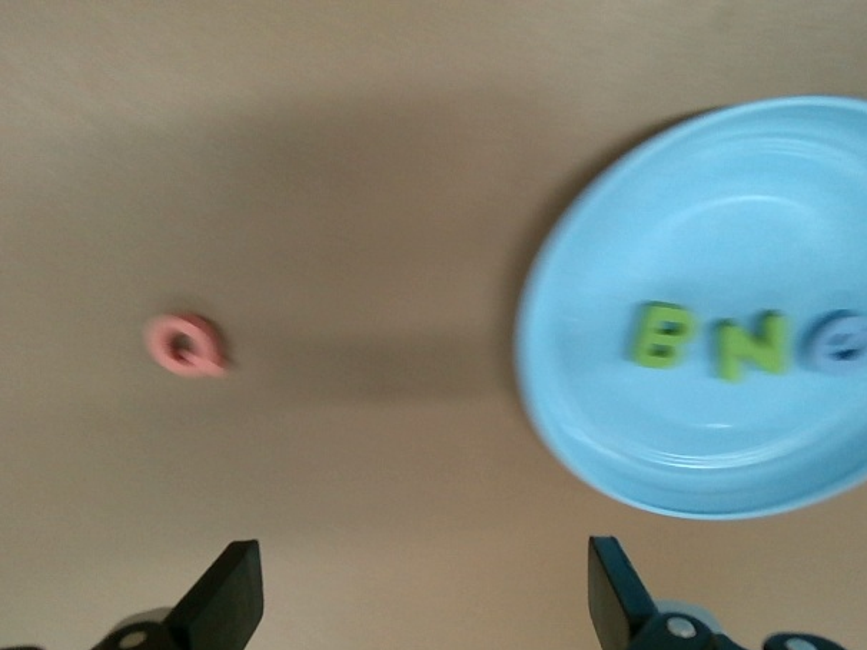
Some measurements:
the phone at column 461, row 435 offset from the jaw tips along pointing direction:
Not in frame
